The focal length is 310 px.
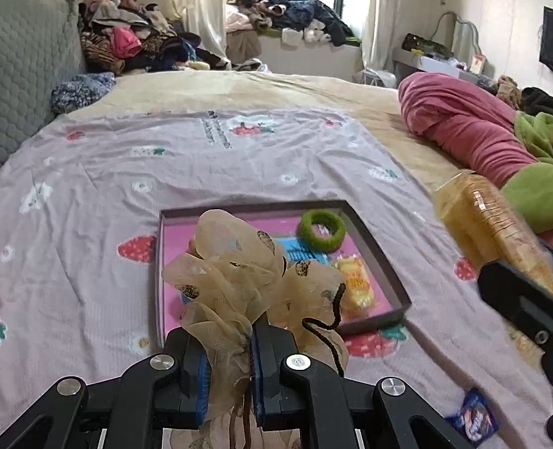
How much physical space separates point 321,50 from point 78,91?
2.371 metres

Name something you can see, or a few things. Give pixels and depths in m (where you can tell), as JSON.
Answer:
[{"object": "pack", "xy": [480, 221]}, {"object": "blue wrapper", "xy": [474, 417]}, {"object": "strawberry-print sheet", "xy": [89, 231], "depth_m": 0.406}, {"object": "dark-rimmed tray", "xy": [386, 265], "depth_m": 0.409}, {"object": "yellow packet", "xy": [357, 286], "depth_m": 0.367}, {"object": "beige mesh drawstring pouch", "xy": [238, 275]}]

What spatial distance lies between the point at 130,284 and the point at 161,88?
1038mm

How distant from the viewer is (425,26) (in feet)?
8.382

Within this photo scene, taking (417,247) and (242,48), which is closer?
(417,247)

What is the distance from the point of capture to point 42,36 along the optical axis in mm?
761

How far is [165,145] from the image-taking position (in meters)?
0.640

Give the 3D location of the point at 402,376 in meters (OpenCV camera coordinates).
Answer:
(0.148, 0.170, 0.296)

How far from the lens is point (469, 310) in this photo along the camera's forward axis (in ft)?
1.237

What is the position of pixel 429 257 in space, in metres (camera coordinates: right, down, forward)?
(0.258, 0.055, 0.463)

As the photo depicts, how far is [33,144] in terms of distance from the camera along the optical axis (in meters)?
0.572

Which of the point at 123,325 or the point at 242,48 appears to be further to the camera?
the point at 242,48

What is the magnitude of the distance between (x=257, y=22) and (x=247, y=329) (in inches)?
111.66

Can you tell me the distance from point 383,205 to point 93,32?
175.7cm

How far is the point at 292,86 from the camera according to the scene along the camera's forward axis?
130.1cm

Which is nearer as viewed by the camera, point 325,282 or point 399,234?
point 325,282

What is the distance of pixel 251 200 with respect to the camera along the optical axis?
1.675 ft

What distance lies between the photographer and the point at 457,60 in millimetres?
2476
